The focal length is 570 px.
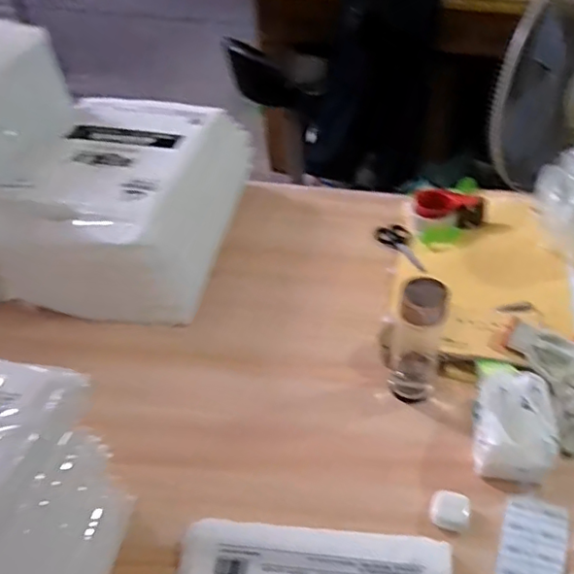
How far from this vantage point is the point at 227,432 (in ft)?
2.597

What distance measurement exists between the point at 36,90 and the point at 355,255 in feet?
2.102

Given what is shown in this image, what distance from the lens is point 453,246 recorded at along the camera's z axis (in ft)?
3.453

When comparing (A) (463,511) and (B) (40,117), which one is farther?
(B) (40,117)

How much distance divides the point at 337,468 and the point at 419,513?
0.126 m

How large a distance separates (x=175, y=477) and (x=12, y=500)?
29.4cm

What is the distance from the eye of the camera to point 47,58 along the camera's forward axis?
3.908ft

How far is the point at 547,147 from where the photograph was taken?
3.982 feet

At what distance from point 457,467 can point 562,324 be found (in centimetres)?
33.2

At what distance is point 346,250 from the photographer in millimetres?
1084

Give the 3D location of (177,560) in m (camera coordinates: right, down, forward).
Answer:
(-0.125, 0.324, 0.649)

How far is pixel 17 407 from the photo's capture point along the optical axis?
19.50 inches

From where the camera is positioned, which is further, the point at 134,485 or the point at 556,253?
the point at 556,253

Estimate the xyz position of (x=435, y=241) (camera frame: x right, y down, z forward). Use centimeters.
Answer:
(28.8, -7.9, 107.2)

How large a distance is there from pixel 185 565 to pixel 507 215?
2.774ft

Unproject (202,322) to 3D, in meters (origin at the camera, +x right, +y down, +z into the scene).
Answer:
(-0.130, 0.069, 0.976)

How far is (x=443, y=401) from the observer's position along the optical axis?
81.0 cm

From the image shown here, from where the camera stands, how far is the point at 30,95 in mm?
1169

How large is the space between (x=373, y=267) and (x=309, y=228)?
6.40 inches

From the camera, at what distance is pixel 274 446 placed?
0.771 m

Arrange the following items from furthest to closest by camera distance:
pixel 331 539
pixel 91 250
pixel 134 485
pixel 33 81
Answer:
pixel 33 81 → pixel 91 250 → pixel 134 485 → pixel 331 539

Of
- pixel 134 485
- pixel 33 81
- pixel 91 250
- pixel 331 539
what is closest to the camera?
pixel 331 539

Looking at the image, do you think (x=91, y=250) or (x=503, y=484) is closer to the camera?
(x=503, y=484)
